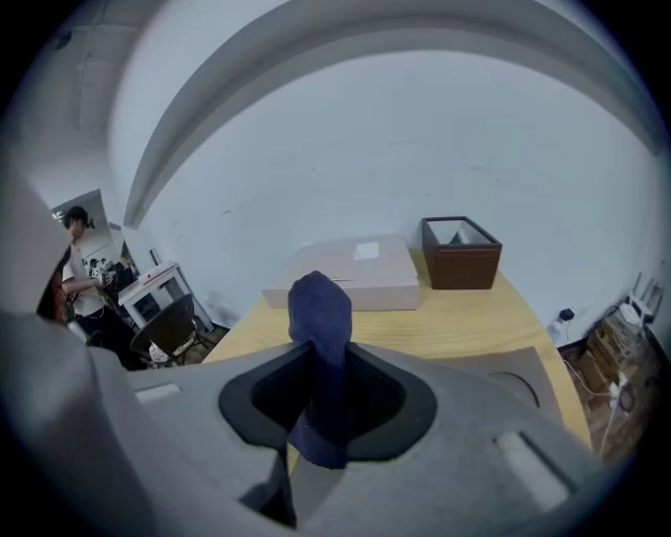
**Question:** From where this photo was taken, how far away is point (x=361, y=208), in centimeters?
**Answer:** The camera is 43.5 centimeters from point (x=361, y=208).

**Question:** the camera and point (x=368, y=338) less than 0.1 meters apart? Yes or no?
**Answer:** no

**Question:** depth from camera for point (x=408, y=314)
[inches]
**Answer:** Roughly 10.0 inches.

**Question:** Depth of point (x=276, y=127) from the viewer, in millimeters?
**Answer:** Point (x=276, y=127) sits about 375 millimeters away.

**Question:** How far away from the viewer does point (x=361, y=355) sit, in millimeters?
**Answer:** I'd say 84 millimeters.

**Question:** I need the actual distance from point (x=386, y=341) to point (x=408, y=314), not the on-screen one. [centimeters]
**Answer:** Looks like 6.7 centimeters.

